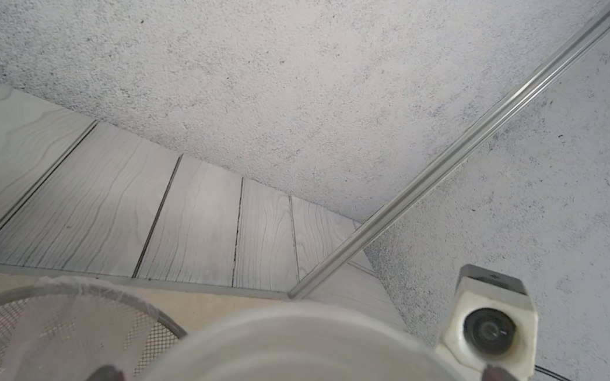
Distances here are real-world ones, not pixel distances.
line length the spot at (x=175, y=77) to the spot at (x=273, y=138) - 19 centimeters
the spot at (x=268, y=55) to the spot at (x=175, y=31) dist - 12 centimeters
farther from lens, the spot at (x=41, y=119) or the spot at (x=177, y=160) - the spot at (x=177, y=160)
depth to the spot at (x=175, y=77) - 46 centimeters
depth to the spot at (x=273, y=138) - 62 centimeters
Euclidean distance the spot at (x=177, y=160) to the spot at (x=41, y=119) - 18 centimeters
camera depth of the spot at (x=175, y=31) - 42 centimeters
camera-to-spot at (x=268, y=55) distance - 50 centimeters
